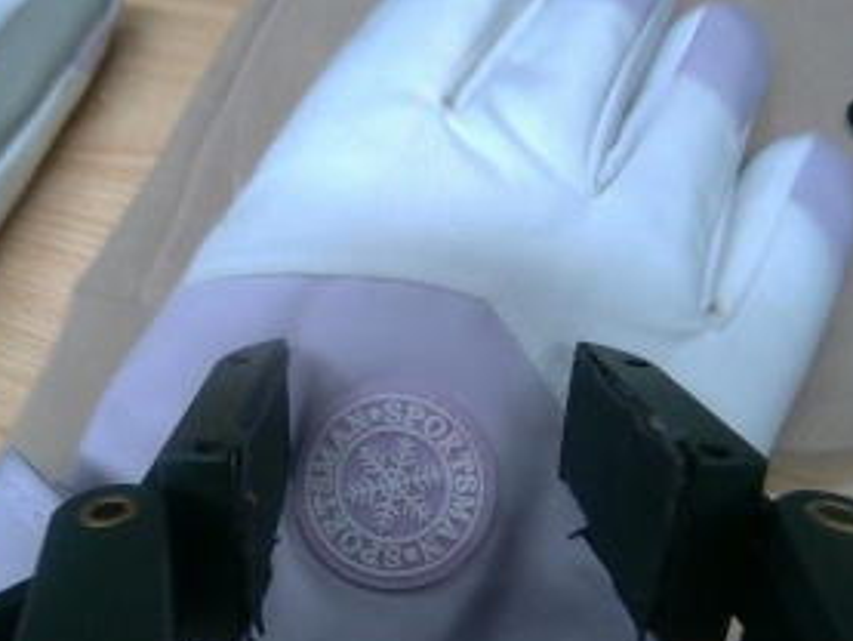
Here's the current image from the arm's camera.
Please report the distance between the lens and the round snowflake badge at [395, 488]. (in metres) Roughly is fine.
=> 0.10m
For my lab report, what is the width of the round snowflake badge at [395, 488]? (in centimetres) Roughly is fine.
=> 3cm
